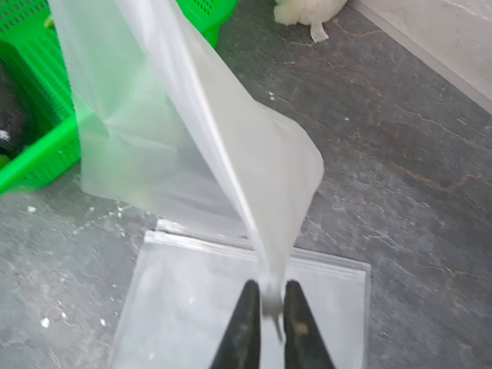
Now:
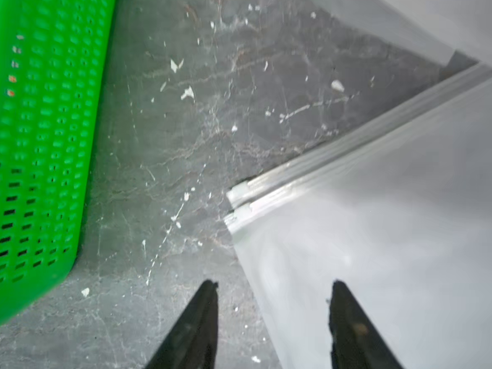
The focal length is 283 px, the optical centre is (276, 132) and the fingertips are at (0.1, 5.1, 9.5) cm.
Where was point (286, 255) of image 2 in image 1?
[163, 274]
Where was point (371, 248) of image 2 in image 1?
[207, 302]
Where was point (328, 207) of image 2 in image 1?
[202, 265]
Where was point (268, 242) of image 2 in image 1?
[159, 260]
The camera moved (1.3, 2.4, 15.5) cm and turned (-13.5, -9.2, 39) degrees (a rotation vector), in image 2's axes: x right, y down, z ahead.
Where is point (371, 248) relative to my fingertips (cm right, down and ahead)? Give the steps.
Same point in image 1: (207, 302)
Lens distortion: small, but non-square pixels can throw off triangulation
Depth by eye ≈ 17.1 cm
Right of the camera ≈ 5.8 cm
Down from the camera ≈ 6.6 cm
From the fingertips = (right, down, depth) - fingertips = (5.8, 6.6, 17.1) - (0.1, 5.1, 9.5) = (5.7, 1.5, 7.6) cm
Would the fingertips close on that exact spot? no
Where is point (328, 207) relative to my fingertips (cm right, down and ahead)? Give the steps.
Same point in image 1: (202, 265)
Lens distortion: small, but non-square pixels can throw off triangulation
Depth by eye ≈ 18.0 cm
Right of the camera ≈ 3.3 cm
Down from the camera ≈ 4.5 cm
From the fingertips = (right, down, depth) - fingertips = (3.3, 4.5, 18.0) - (0.1, 5.1, 9.5) = (3.2, -0.6, 8.5) cm
Would the fingertips close on that exact spot? no
